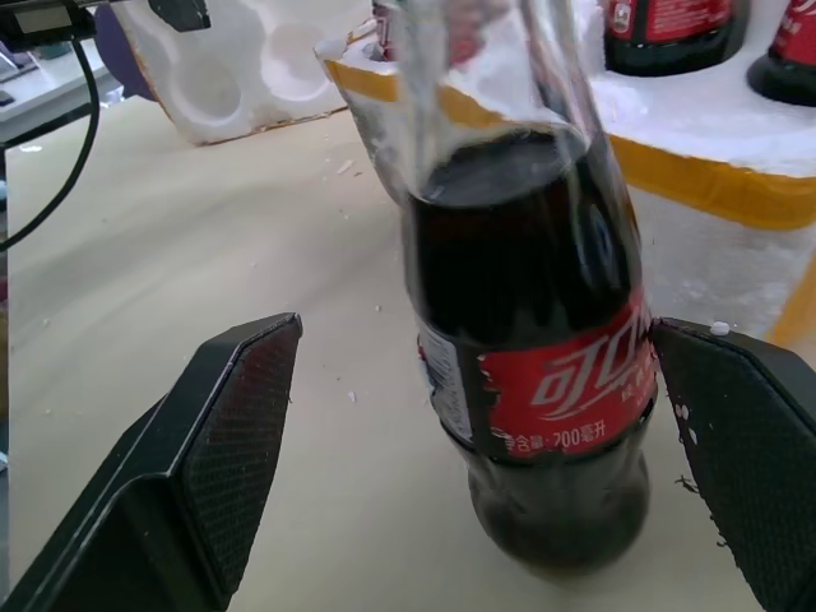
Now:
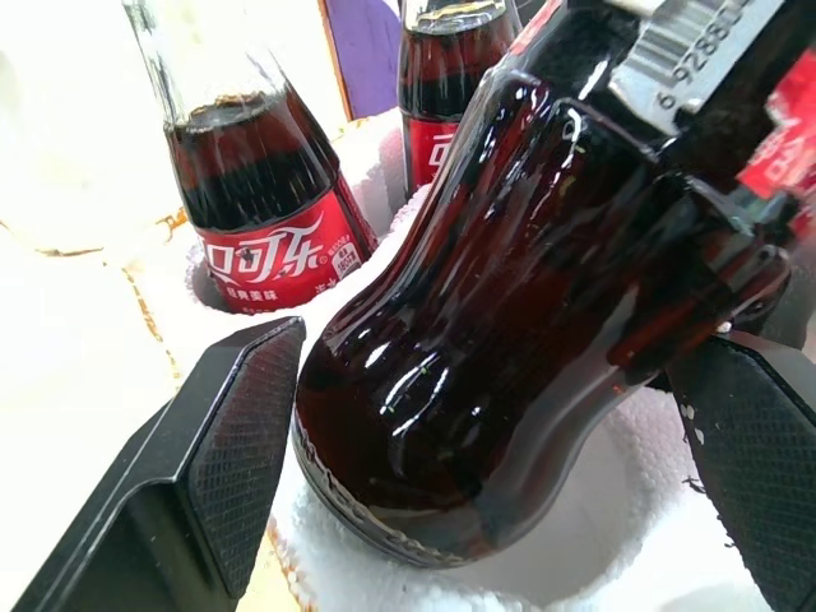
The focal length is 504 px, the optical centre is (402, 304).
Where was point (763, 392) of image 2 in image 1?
on the gripper
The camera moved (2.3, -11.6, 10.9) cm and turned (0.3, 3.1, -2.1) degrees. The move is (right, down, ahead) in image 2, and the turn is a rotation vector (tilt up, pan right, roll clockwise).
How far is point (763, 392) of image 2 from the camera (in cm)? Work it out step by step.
Same point in image 1: it moves with the camera, so can't triangulate
Depth by eye ~ 6.9 cm
